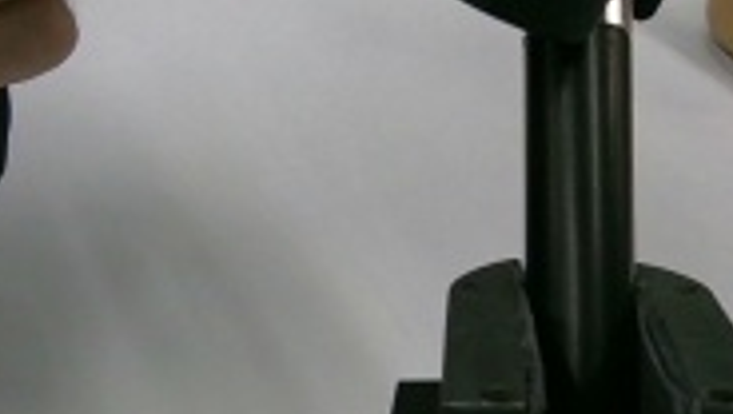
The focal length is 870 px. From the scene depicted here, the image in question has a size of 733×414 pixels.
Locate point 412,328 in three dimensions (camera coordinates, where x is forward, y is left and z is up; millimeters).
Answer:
(232, -13, -33)

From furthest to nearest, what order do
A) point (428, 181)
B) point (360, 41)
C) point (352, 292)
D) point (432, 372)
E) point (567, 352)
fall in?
point (360, 41), point (428, 181), point (352, 292), point (432, 372), point (567, 352)

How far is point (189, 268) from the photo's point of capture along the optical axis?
10.15 inches

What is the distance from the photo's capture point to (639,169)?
27.5 cm

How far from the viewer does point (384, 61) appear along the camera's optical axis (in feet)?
1.094

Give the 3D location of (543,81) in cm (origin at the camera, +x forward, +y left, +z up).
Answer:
(8.0, -1.6, 1.2)

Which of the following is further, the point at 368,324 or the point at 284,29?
the point at 284,29

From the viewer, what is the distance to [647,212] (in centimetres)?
25.8

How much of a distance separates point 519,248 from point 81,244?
129 millimetres

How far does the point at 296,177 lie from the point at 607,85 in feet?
0.695

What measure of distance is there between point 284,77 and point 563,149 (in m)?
0.259

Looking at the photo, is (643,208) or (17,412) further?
(643,208)

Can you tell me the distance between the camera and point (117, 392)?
226 millimetres

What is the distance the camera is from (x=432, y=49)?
1.108 feet

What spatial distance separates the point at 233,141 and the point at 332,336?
9.7 centimetres

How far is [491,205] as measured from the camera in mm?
267

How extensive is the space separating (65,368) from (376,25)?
185mm

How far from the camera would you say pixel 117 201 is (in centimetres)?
28.4

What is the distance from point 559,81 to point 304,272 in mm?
179

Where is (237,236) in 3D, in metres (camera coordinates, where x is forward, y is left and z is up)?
(0.266, 0.037, -0.009)

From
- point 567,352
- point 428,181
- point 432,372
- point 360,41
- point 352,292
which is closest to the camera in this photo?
point 567,352

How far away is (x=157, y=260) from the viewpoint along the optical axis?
26.1 cm

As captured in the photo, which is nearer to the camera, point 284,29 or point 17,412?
point 17,412
